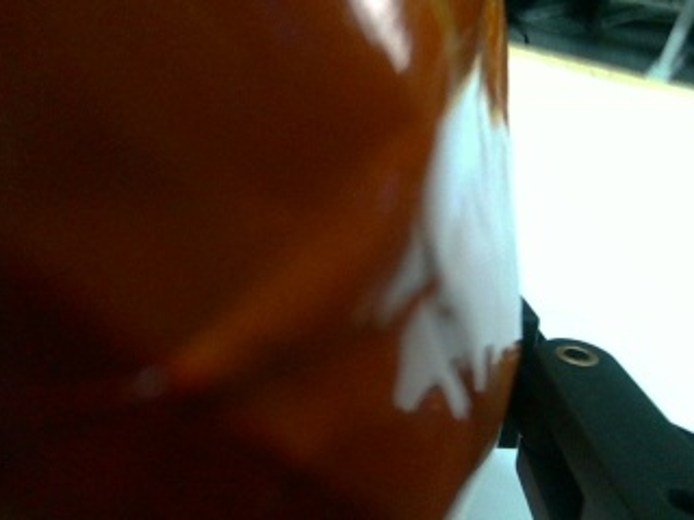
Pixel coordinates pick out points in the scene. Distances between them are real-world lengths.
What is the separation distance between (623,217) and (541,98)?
5.93 inches

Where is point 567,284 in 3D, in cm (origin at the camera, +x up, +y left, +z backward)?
(-1.4, -12.5, -26.7)

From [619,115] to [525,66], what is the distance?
0.344ft

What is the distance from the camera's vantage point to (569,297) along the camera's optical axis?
261 millimetres

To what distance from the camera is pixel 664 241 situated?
11.27 inches

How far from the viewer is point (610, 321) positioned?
0.820 feet

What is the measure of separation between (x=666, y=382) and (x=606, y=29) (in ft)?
6.254

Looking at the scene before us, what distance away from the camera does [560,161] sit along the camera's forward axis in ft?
1.114

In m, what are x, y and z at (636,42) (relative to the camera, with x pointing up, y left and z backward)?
(0.760, -1.008, -1.629)

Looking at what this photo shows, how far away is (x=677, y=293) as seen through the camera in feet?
0.854

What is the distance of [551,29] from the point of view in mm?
1747

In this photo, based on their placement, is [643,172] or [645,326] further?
[643,172]

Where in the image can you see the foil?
(189,250)

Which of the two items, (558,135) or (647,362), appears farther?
(558,135)

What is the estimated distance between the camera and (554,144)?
35.5cm

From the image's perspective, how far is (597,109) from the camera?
1.256ft
